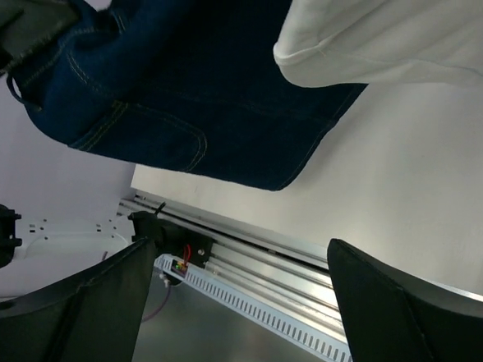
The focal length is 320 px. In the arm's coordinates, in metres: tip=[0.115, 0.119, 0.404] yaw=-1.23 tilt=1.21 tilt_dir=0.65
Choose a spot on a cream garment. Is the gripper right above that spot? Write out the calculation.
Cream garment: pixel (334, 41)
Where the gripper would land: (418, 263)
Error right in the image ≈ 0.038 m (measured parallel to the ground, though from here the point appears left of the landing spot)
Error up in the image ≈ 0.115 m
Image right, in the arm's axes = (cos(yaw), sin(yaw)) = (cos(-1.23), sin(-1.23)) = (0.334, -0.942)
Image up, in the arm's axes = (-sin(yaw), cos(yaw)) = (0.942, 0.334)
Move = error right · image right + error up · image up = 0.038 · (0.334, -0.942) + 0.115 · (0.942, 0.334) = (0.121, 0.003) m
Goal = tip + move = (0.115, 0.119) + (0.121, 0.003) = (0.236, 0.122) m
Distance to move = √(0.121² + 0.003²) = 0.121 m
Lined up (within 0.02 m)? 0.121 ≥ 0.02, so no
